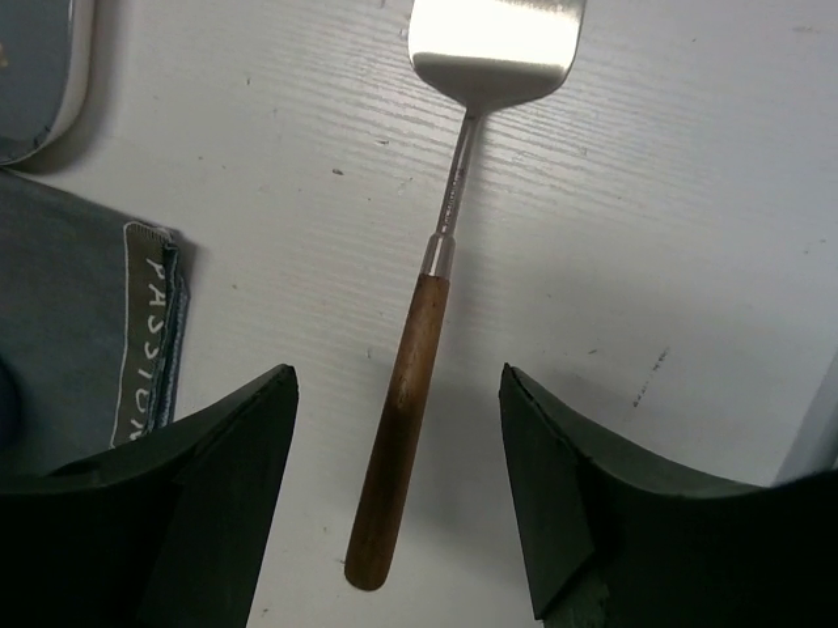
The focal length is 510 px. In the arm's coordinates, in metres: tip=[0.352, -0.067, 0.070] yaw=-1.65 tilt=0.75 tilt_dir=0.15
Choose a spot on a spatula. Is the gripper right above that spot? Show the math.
Spatula: pixel (414, 353)
Spot straight below the gripper: (407, 369)
Error right in the picture ≈ 0.002 m
Error up in the picture ≈ 0.005 m
Picture right, in the arm's axes = (cos(yaw), sin(yaw)) = (cos(-1.65), sin(-1.65)) = (-0.079, -0.997)
Picture up, in the arm's axes = (-sin(yaw), cos(yaw)) = (0.997, -0.079)
Move = error right × picture right + error up × picture up = 0.002 × (-0.079, -0.997) + 0.005 × (0.997, -0.079) = (0.005, -0.002) m
Target = tip + move = (0.352, -0.067) + (0.005, -0.002) = (0.357, -0.069) m
Distance to move = √(0.005² + (-0.002)²) = 0.005 m
Lined up (within 0.02 m)? 0.005 < 0.02, so yes
